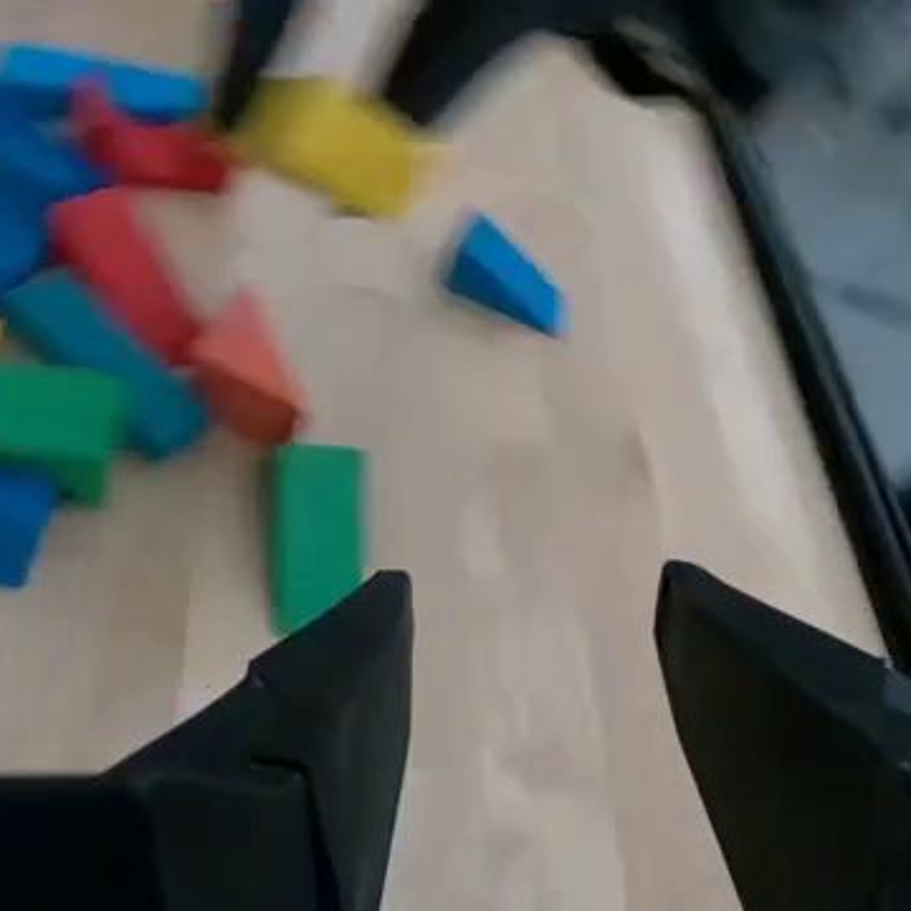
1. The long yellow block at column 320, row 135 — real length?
0.034 m
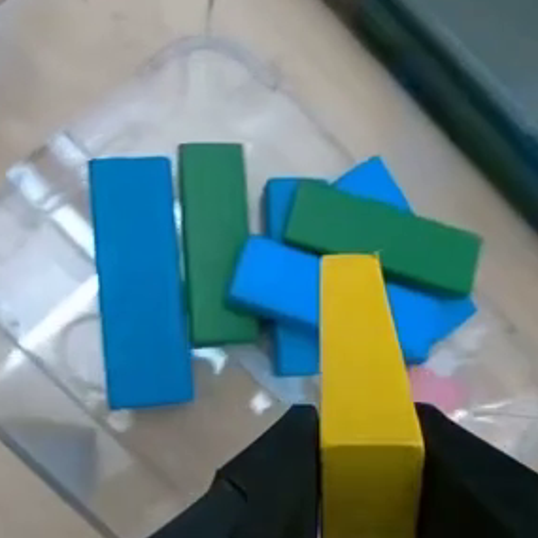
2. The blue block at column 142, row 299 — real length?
0.088 m
